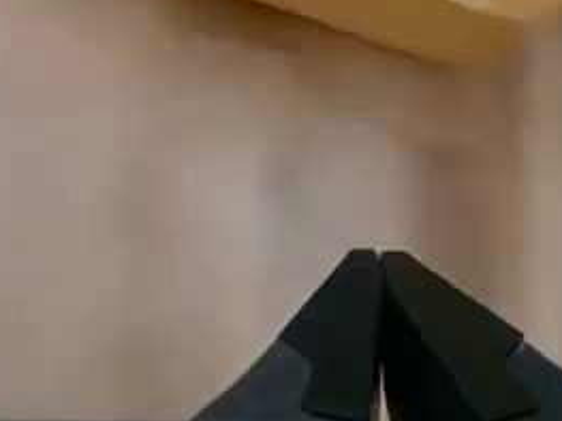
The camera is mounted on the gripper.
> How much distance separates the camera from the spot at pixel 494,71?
231 mm, roughly.
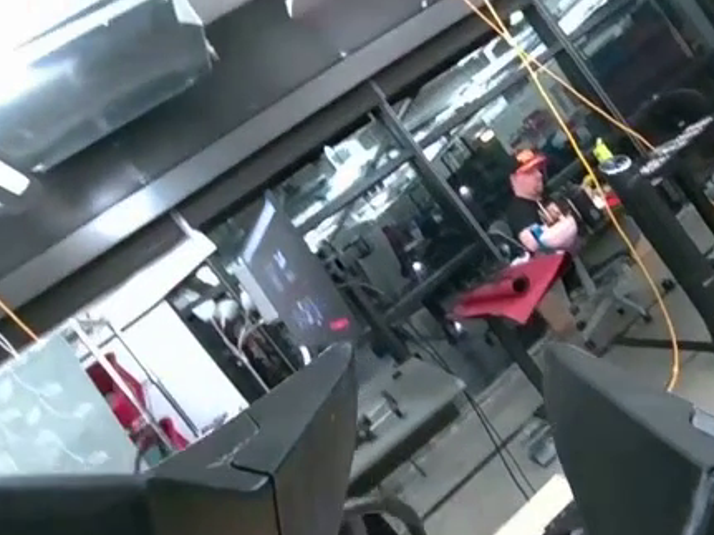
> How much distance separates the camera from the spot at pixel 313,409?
74 mm, roughly.
